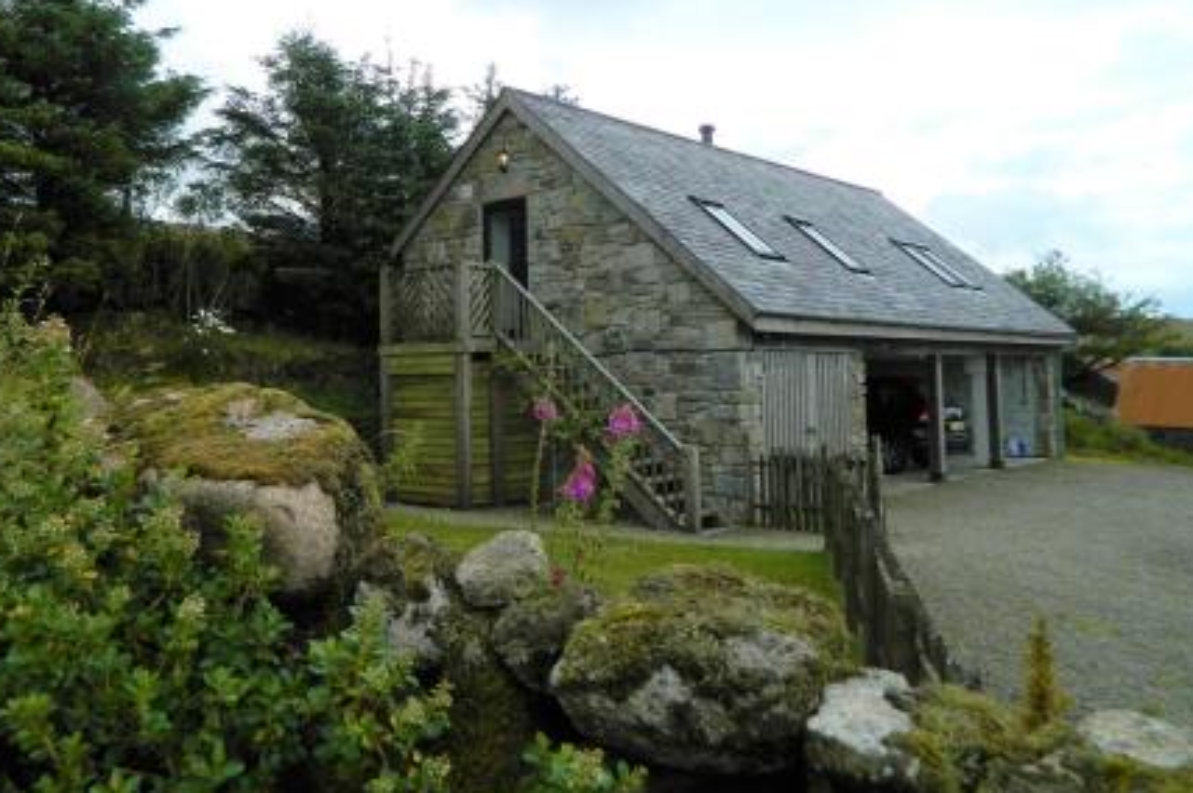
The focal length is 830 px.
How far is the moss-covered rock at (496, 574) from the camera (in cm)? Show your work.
Endpoints: (459, 591), (545, 546)
True size ≈ 35.6 cm
Size in pixels = √((545 − 459)² + (591 − 546)²) = 97 px
Distance = focal length × true size ÷ size in pixels = 830 × 35.6 ÷ 97 = 304.6 cm
